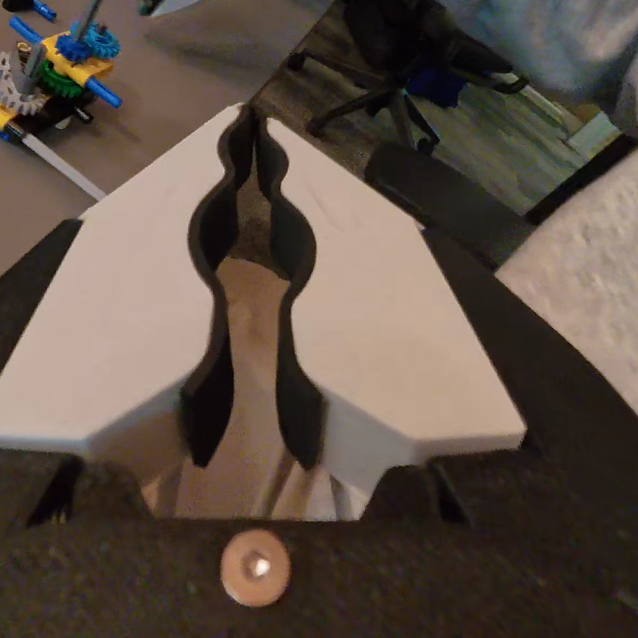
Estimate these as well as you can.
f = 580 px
The camera is separated from the black wheeled office chair @ 397,53 by 208.6 cm.
The camera is separated from point 22,221 by 19.8 cm.
The camera is separated from point 190,90 by 30.7 cm.
The camera is separated from point 241,60 by 36.1 cm.
The camera is separated from point 131,525 by 5.8 cm.
